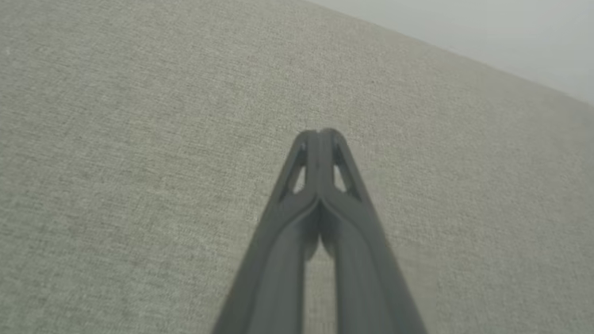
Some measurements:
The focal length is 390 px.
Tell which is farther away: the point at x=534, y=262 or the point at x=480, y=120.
The point at x=480, y=120.

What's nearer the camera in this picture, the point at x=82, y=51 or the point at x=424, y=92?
The point at x=82, y=51.

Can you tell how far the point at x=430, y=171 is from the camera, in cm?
Approximately 27.6cm.

